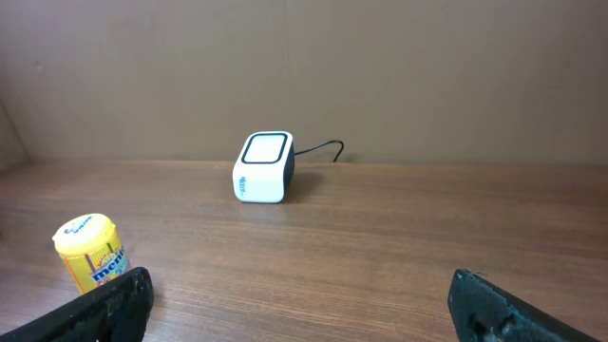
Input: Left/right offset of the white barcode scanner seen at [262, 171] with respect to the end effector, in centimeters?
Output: left 6.5 cm
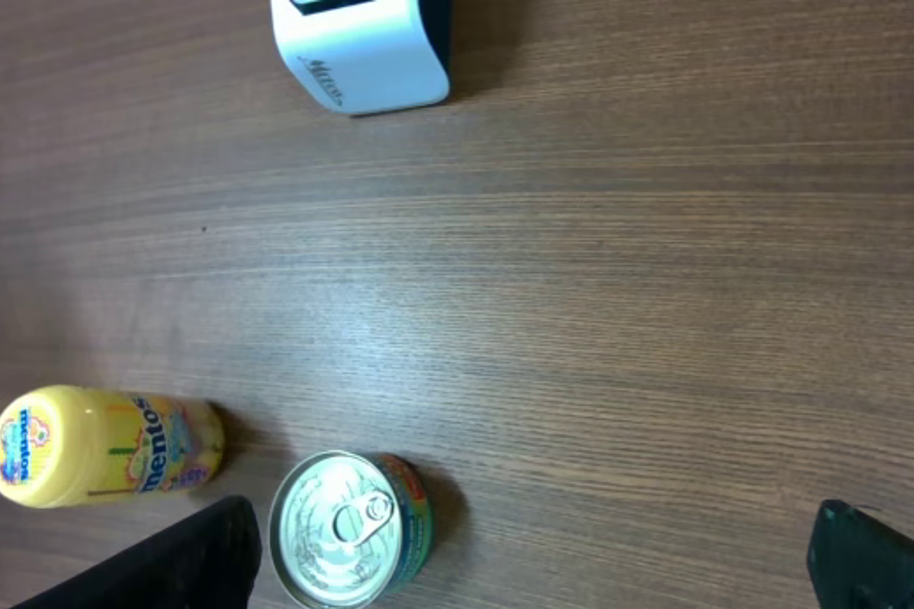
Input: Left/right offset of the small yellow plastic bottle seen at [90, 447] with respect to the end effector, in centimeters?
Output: left 20.8 cm
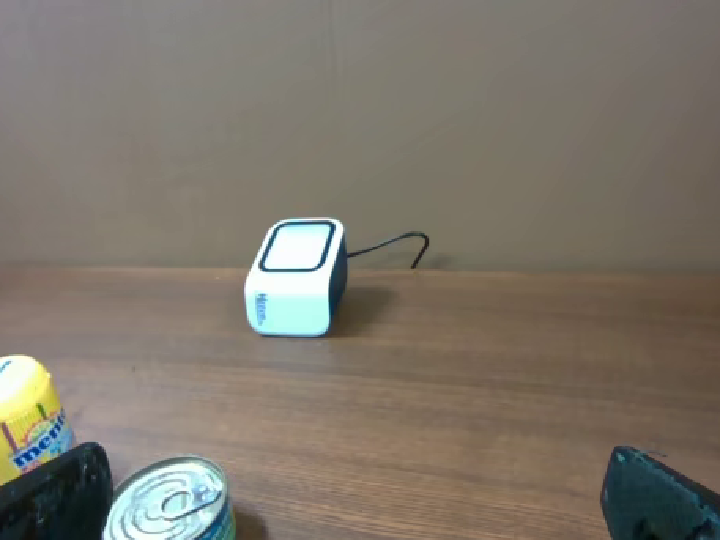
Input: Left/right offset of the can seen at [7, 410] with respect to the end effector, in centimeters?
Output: left 22.2 cm
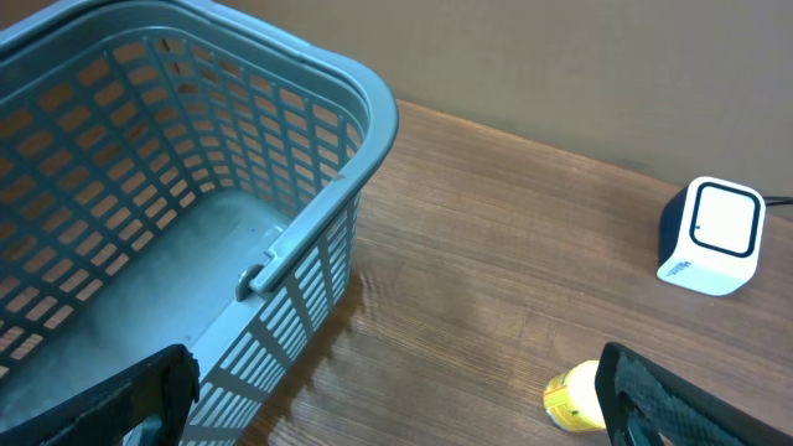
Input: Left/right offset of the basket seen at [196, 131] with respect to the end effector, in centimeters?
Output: left 22.2 cm
